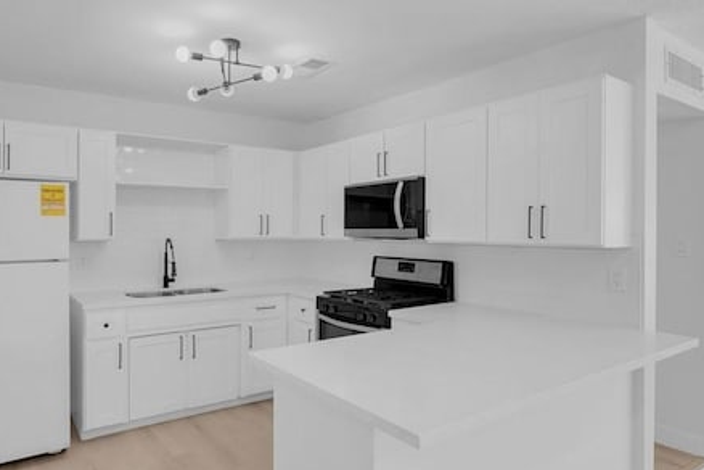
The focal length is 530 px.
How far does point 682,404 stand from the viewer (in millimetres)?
3363

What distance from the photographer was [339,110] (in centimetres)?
461

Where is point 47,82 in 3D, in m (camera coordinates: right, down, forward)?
(-2.14, -1.07, 3.57)

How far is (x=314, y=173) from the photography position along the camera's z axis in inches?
174

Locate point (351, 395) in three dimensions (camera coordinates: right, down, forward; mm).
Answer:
(-5, 464, 1522)

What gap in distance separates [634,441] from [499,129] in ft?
5.56

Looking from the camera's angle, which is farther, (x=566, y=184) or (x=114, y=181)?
(x=114, y=181)

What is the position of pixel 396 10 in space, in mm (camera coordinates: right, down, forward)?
(203, -1070, 2594)

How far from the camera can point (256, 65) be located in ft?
10.6

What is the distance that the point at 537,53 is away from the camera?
319 cm

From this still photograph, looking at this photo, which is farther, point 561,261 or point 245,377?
point 245,377

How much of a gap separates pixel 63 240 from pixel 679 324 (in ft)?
12.5

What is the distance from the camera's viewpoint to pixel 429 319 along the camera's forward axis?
2980 millimetres

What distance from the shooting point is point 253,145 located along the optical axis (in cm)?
480

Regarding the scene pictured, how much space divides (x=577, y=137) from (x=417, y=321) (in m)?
1.24

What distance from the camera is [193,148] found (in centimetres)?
436

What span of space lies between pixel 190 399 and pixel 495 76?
3.04 metres

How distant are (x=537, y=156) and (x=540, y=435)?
137cm

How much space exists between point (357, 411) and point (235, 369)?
2792 millimetres

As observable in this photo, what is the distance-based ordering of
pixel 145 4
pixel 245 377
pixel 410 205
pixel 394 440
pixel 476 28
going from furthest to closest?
pixel 245 377 → pixel 410 205 → pixel 476 28 → pixel 145 4 → pixel 394 440

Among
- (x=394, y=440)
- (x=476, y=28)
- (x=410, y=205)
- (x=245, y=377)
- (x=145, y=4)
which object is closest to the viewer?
(x=394, y=440)

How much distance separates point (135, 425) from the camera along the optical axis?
140 inches

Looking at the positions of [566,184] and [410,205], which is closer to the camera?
[566,184]
